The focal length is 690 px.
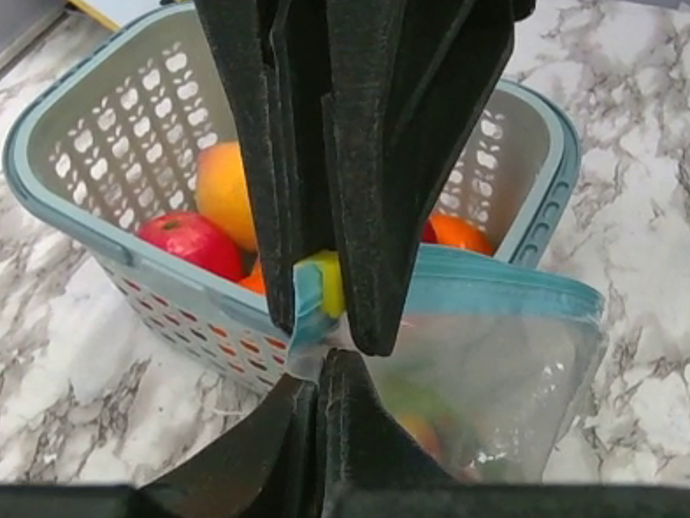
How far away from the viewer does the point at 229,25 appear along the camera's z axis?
0.372 ft

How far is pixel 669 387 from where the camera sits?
0.45m

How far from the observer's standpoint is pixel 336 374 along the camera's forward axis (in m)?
0.12

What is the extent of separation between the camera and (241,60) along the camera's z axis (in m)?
0.12

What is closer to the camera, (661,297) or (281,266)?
(281,266)

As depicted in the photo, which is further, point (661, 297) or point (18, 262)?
point (18, 262)

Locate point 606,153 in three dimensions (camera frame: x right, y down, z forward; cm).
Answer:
(22.6, -9.1, 59.0)

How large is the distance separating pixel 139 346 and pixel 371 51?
0.44 metres

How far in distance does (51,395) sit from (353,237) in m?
0.43

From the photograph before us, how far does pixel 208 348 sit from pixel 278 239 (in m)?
0.32

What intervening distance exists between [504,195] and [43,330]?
0.35 m

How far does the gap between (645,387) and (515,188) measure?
0.17 meters

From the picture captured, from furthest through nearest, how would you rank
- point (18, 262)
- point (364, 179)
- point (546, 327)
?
point (18, 262)
point (546, 327)
point (364, 179)

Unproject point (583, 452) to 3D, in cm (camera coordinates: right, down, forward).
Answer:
(15.2, 12.3, 43.0)

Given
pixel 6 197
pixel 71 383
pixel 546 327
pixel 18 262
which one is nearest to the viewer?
pixel 546 327

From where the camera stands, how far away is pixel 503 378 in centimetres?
20.4

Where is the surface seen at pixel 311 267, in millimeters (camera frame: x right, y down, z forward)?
(-6, 2, 120)

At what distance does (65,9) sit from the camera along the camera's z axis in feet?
2.58

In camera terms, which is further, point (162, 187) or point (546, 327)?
point (162, 187)

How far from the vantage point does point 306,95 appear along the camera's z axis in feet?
0.38

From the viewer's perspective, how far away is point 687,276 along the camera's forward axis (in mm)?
507

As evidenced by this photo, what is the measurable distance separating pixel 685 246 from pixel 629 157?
3.96 inches

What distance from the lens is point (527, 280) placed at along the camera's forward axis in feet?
0.68
